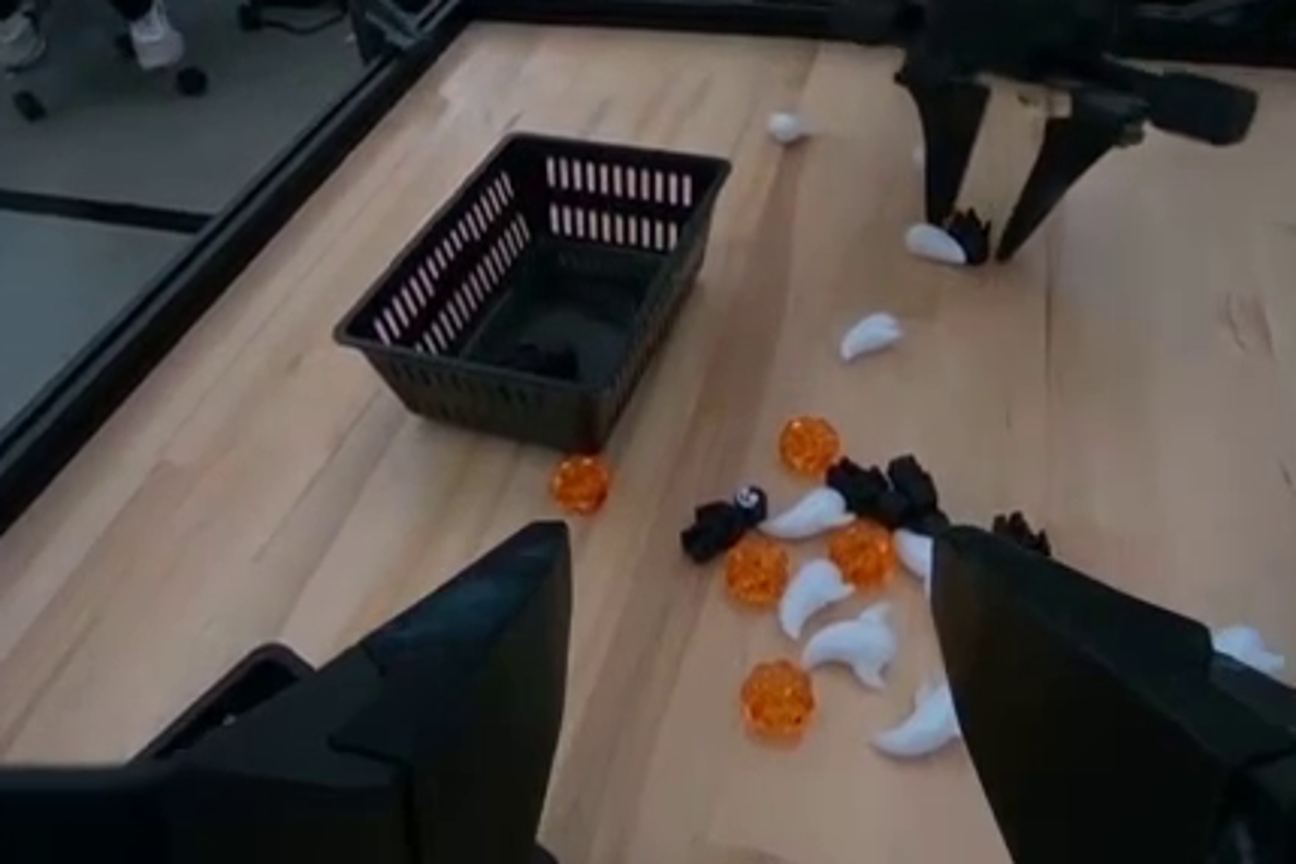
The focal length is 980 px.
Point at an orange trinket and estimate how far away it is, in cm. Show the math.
Location: (777, 690)
Edges: (777, 660), (777, 741)
Size in the image = 741 − 660 = 81 px
True size ≈ 2.5 cm
Distance from the camera = focal length × true size / size in the image = 980 × 2.5 / 81 = 30.2 cm
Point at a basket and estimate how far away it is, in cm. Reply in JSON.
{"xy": [509, 324], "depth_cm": 45.1}
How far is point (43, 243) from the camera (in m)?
2.026
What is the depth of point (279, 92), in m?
2.435
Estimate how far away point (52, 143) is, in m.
2.330
